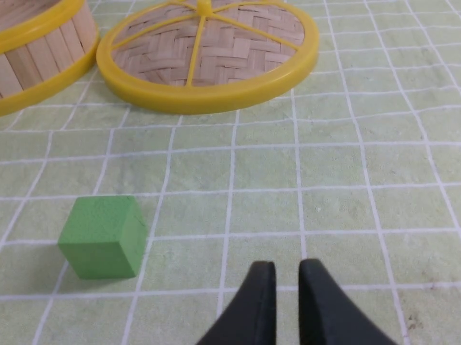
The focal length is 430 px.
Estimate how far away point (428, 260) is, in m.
0.23
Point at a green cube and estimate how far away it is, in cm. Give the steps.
Position in the image: (102, 241)
Edges: (59, 238), (146, 236)
Size in pixels = √((146 − 59)² + (238 − 236)²) = 87 px
Physical size ≈ 4.7 cm
Distance from the camera = focal length × physical size ÷ size in pixels = 430 × 4.7 ÷ 87 = 23.2 cm
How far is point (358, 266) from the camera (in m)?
0.23
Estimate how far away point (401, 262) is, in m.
0.23
